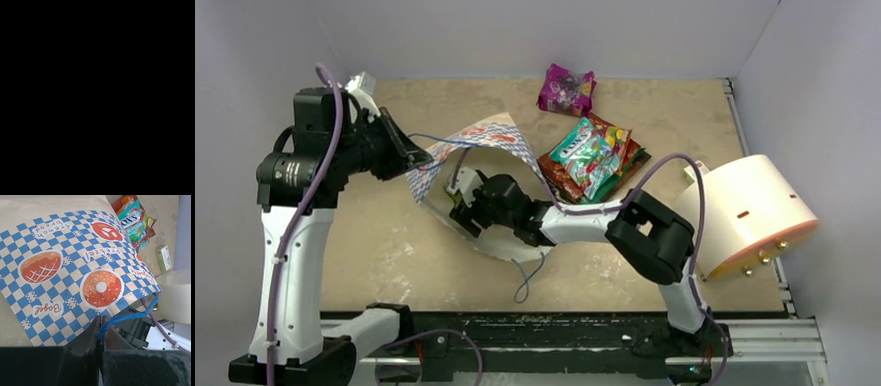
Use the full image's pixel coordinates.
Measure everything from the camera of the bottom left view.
Prompt: What is the real-world size of the small pale green packet at (164, 258) at its longest in inches?
Response: 4.7 inches.

Prompt: The small pale green packet at (164, 258) less wide than 4 inches?
Response: Yes.

